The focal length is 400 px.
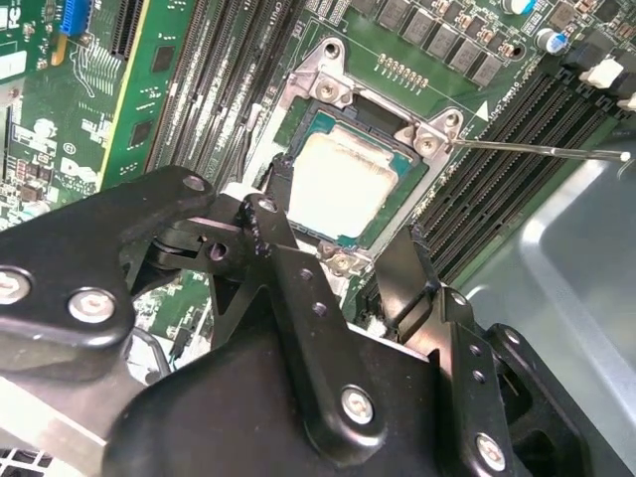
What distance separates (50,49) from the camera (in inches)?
5.24

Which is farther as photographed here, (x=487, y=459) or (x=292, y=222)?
(x=292, y=222)

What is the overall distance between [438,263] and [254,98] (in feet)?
0.39

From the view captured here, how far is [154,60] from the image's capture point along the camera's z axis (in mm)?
128

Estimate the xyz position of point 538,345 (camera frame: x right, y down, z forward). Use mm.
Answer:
(90, 44, 158)

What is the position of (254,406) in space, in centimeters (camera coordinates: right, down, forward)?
(-0.9, 2.6, 6.0)

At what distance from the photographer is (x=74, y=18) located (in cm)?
13.3

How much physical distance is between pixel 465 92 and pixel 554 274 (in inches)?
3.35

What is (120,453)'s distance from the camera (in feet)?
0.16

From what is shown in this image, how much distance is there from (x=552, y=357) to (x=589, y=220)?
5.9 centimetres

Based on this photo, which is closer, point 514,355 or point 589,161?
point 514,355

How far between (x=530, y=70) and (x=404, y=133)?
2.04 inches

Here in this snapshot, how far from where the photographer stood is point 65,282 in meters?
0.06

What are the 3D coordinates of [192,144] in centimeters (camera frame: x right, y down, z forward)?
(-5.2, -3.9, 16.6)

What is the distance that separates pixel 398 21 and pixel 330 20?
24 mm

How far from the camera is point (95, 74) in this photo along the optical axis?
15.2cm

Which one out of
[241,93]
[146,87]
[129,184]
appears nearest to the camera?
[129,184]

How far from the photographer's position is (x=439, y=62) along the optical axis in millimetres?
148

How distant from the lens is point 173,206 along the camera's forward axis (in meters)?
0.09

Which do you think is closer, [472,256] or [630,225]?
[630,225]

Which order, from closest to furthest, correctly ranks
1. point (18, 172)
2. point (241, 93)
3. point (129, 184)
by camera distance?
point (129, 184) < point (241, 93) < point (18, 172)

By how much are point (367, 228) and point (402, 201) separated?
2.1 cm

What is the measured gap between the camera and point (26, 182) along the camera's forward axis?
0.589 ft
